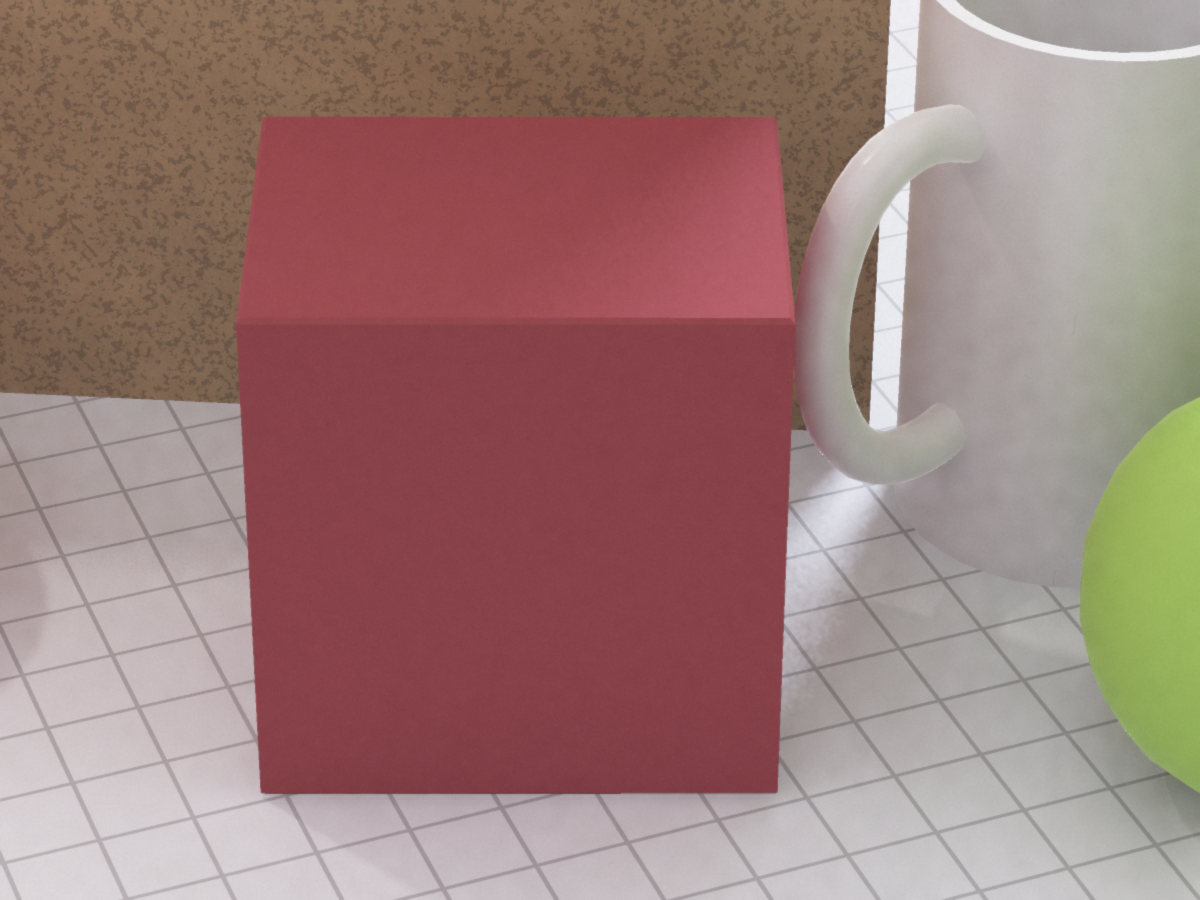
Operator: Need depth of the box located at (517, 453) from the camera.
Robot: 25.8 inches
Operator: What is the distance between the camera and the mug located at (1020, 273)?
Robot: 28.1 inches
Operator: Not the pixel distance, the real one: how far is the box located at (517, 453) from the mug located at (1020, 273)?
Robot: 4.3 inches
Operator: How far is the point at (774, 763) from the point at (1025, 683)?
Robot: 2.2 inches
